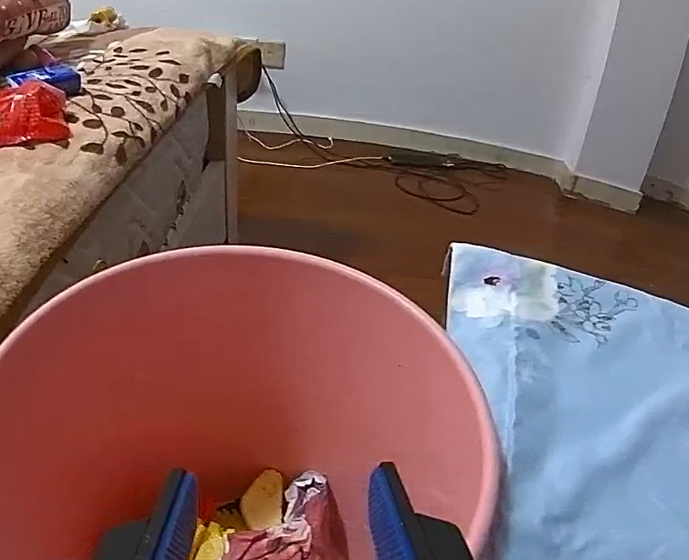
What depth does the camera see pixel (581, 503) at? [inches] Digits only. 8.4
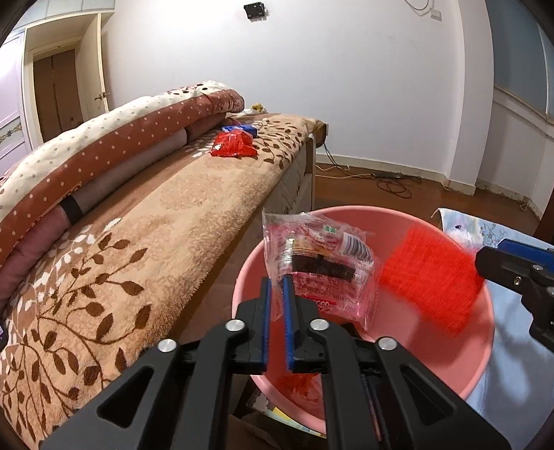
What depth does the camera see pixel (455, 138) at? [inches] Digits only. 43.2
